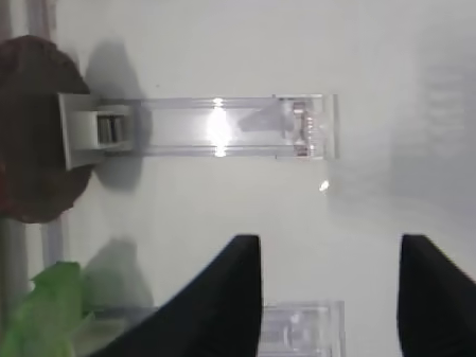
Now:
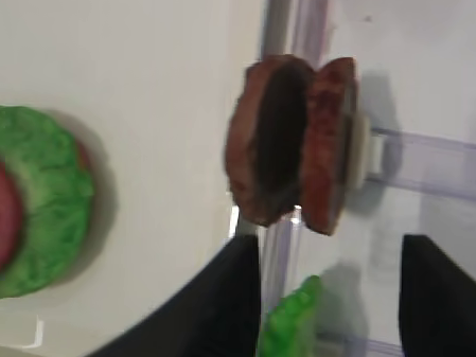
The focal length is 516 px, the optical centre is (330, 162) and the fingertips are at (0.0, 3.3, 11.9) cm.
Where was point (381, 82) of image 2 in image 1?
[118, 50]
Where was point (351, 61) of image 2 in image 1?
[34, 39]
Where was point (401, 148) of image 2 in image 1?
[148, 115]
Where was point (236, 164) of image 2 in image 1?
out of view
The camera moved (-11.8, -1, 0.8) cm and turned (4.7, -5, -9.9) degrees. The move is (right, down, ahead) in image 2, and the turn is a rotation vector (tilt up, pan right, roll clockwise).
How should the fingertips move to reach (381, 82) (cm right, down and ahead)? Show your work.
Match in image 1: (118, 50)
Lens distortion: small
Without the rotation = (118, 50) rotated by (-4.7, 5, 9.9) degrees = (189, 67)
Parallax in x = 189 - 381 = -192 px
Pixels from centre = 189 - 330 = -141 px
Depth = (focal length * move right - pixels from centre * move ahead) / parallax = (516 * (-11.8) - (-141) * 0.8) / (-192) = (-6088.8 - (-112.8)) / (-192) = -5976 / (-192) = 31.1 cm
Right of the camera = (x - centre x) * depth / focal length = (381 - 330) * 31.1 / 516 = 3.1 cm
Down from the camera = (y - centre y) * depth / focal length = (82 - 162) * 31.1 / 516 = -4.8 cm
Offset = (right, down, depth) - fingertips = (3.1, -4.8, 31.1) - (0.0, 3.3, 11.9) = (3.1, -8.1, 19.2) cm
If I closed now, would that point be between the fingertips? no
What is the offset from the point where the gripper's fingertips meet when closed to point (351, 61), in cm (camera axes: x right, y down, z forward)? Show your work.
Match in image 1: (34, 39)
Lens distortion: small
Without the rotation = (34, 39) rotated by (-4.7, 5, 9.9) degrees = (116, 45)
Parallax in x = 116 - 351 = -235 px
Pixels from centre = 116 - 330 = -214 px
Depth = (focal length * move right - pixels from centre * move ahead) / parallax = (516 * (-11.8) - (-214) * 0.8) / (-235) = (-6088.8 - (-171.2)) / (-235) = -5917.6 / (-235) = 25.2 cm
Right of the camera = (x - centre x) * depth / focal length = (351 - 330) * 25.2 / 516 = 1.0 cm
Down from the camera = (y - centre y) * depth / focal length = (61 - 162) * 25.2 / 516 = -4.9 cm
Offset = (right, down, depth) - fingertips = (1.0, -4.9, 25.2) - (0.0, 3.3, 11.9) = (1.0, -8.2, 13.3) cm
If I closed now, would that point be between the fingertips? no
